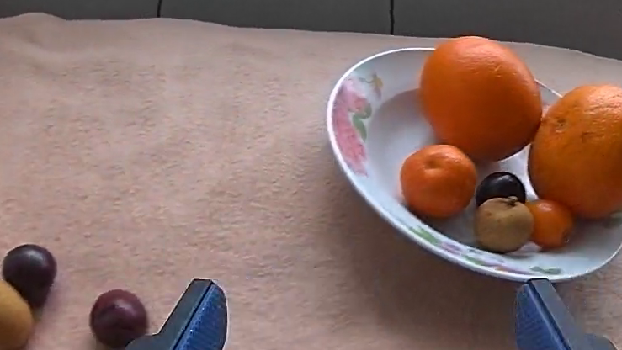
If the mandarin @ (438,181) is the target, which direction of camera turn would correct the aim, right or left? -> right
If the gripper is at the image centre, which way, left or right, must it move in the image to reach the mandarin @ (438,181)? -> right
If one arm comes in from the left edge of the photo and another from the right, which arm is farther from the brown fruit @ (502,224), left or right? -> left
